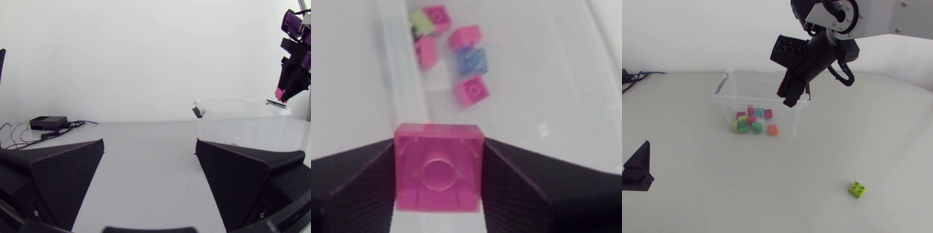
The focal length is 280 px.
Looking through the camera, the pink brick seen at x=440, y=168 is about 9.7 cm away.
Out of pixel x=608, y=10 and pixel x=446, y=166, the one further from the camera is pixel x=608, y=10.
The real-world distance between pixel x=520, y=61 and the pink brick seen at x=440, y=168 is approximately 24.8 cm.
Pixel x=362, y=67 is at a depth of 31.3 cm.
